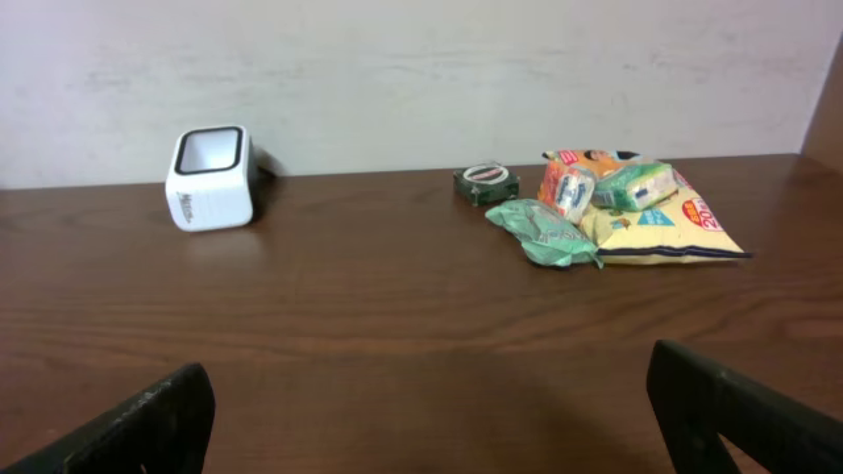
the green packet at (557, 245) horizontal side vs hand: right
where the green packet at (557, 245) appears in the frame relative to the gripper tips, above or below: above
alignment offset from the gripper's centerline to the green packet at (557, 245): 12.6 cm right, 9.9 cm down
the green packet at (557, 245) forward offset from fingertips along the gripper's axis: 28.0 cm
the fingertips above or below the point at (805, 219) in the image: below
